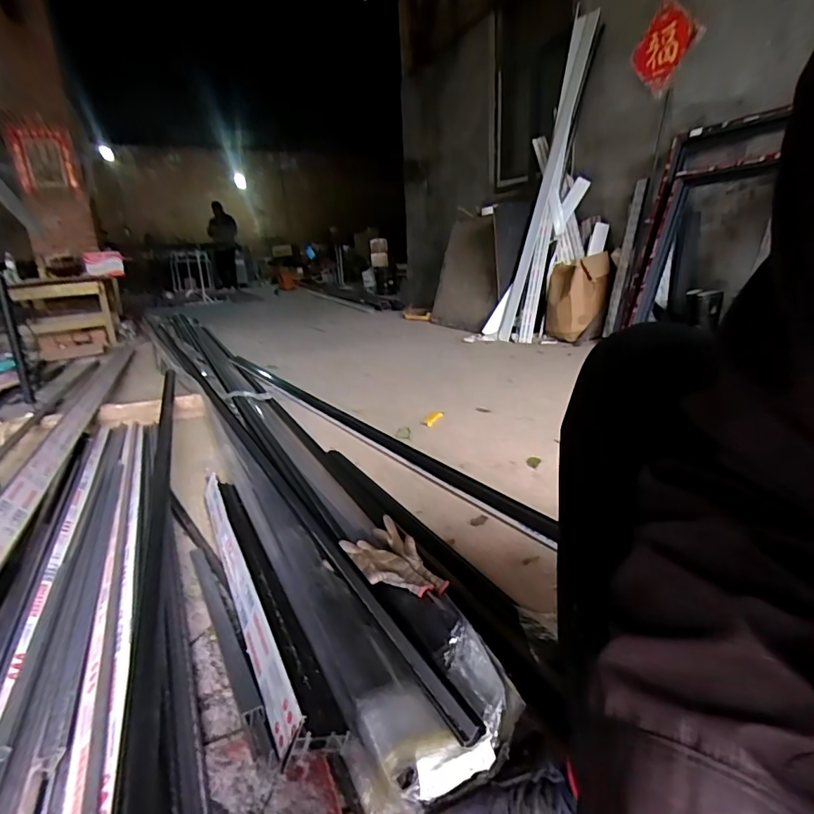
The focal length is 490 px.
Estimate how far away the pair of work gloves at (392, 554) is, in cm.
88.3
